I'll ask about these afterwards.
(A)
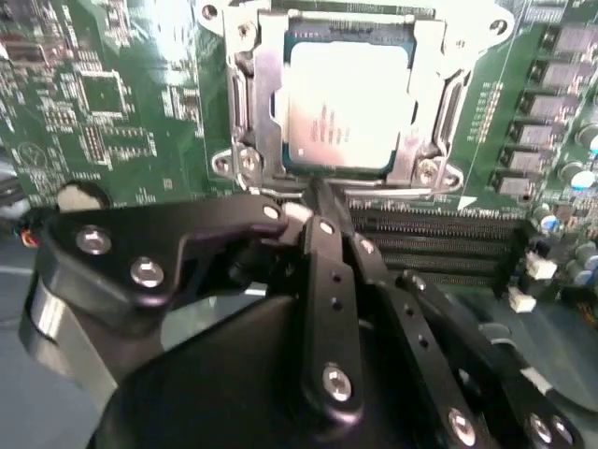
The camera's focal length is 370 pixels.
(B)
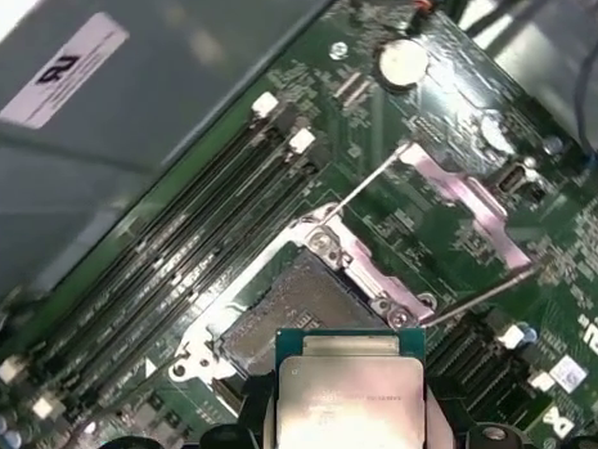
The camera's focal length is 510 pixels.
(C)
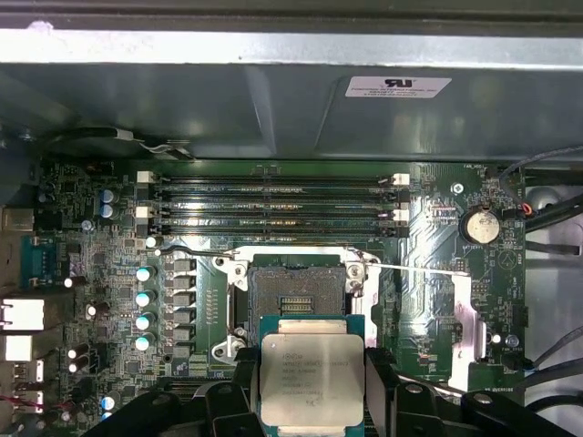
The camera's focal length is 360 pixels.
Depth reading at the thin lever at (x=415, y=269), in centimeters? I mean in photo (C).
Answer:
22.4cm
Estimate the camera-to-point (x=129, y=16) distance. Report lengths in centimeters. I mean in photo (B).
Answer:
11.2cm
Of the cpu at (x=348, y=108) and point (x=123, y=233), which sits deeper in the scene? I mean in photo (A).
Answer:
the cpu at (x=348, y=108)
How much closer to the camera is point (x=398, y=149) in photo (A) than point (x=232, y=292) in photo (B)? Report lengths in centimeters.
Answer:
8.4cm
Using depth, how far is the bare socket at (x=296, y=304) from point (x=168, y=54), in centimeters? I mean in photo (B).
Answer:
11.8cm
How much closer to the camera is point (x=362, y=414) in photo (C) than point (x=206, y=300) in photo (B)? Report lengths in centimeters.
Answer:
7.9cm
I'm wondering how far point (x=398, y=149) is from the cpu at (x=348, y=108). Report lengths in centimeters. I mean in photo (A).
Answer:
2.5cm
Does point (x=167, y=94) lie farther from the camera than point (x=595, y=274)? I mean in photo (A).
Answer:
no
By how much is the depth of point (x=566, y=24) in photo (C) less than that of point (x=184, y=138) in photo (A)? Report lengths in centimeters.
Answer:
7.6cm
